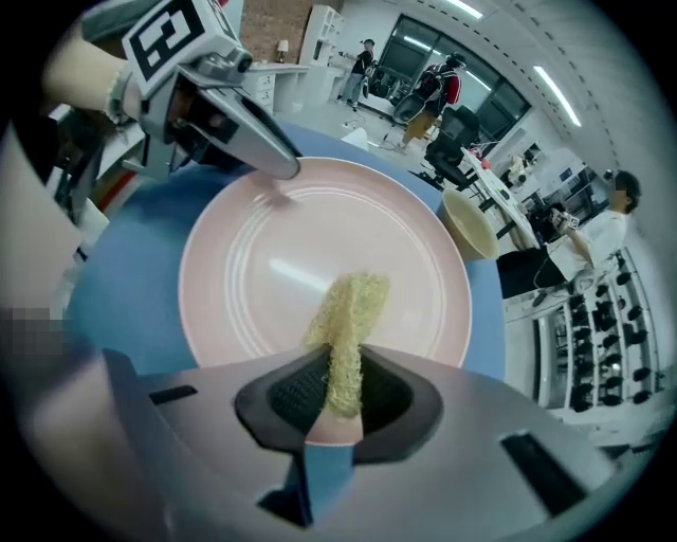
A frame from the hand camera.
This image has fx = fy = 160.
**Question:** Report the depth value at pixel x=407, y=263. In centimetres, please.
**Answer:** 16.6 cm

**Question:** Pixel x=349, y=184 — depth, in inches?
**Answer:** 6.9 in

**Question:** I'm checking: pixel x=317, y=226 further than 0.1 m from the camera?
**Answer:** Yes

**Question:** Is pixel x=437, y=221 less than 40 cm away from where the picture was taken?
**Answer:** Yes

